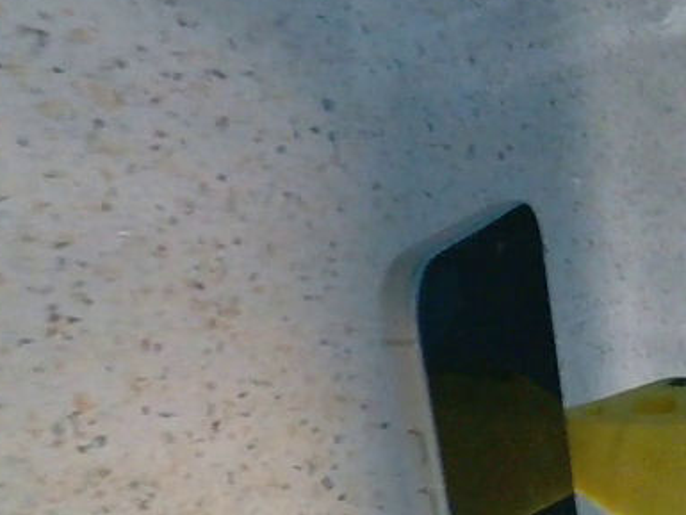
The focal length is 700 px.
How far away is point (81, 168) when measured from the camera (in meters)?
0.14

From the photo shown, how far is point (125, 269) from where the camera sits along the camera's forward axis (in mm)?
148

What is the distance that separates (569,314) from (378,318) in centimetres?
12.6

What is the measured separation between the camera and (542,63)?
0.29 m

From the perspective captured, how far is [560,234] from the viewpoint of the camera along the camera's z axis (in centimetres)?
29.9

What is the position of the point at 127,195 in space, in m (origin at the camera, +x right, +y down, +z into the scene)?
(-0.047, -0.014, 0.149)

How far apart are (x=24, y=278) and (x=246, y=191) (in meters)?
0.06

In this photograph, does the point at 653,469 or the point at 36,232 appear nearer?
the point at 36,232

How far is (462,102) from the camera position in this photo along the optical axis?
24.7 centimetres

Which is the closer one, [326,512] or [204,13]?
[204,13]

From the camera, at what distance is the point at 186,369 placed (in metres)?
0.16

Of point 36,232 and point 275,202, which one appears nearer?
point 36,232

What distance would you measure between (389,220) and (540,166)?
9.9 cm

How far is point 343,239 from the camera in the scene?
7.88 inches

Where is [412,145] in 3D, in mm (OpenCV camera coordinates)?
(21, -35, 226)

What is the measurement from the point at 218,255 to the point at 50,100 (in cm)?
5.2

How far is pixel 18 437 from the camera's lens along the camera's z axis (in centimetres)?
12.8

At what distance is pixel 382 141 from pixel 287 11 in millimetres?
48

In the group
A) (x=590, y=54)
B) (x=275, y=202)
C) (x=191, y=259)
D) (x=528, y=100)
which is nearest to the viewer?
(x=191, y=259)

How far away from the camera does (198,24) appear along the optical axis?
0.17 m

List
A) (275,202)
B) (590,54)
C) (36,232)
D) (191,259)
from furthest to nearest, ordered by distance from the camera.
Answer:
(590,54)
(275,202)
(191,259)
(36,232)

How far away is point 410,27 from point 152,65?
0.327 ft

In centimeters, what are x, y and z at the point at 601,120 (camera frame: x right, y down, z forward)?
(11.5, -6.1, 33.0)
